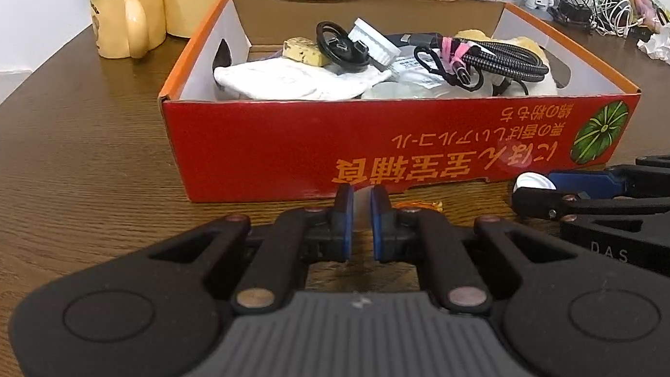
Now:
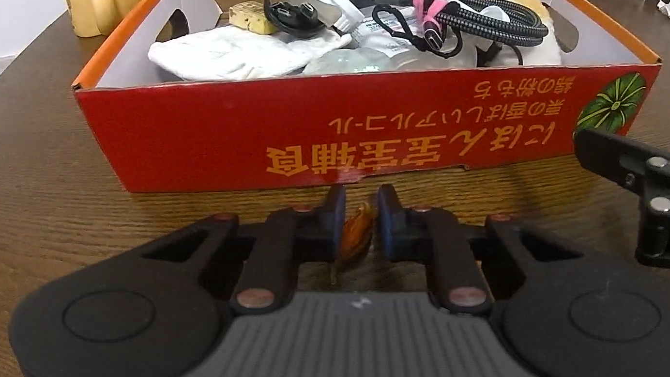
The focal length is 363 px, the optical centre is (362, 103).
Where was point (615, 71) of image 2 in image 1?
[604, 100]
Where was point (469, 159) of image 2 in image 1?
[491, 172]
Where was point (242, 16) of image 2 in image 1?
[297, 50]
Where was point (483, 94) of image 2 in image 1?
[507, 118]
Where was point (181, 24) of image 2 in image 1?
[225, 53]
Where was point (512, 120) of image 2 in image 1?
[526, 139]
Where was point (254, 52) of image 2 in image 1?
[321, 80]
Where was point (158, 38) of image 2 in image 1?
[215, 63]
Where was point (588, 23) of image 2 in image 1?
[578, 62]
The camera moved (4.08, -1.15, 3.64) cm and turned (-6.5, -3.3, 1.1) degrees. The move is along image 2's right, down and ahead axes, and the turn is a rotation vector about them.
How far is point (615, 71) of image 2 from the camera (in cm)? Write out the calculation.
In image 1: (604, 100)
Lens distortion: too large to triangulate
Depth ≈ 16.3 cm
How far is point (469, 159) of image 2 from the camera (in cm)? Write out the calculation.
In image 1: (491, 172)
Lens distortion: too large to triangulate
Depth ≈ 18.6 cm
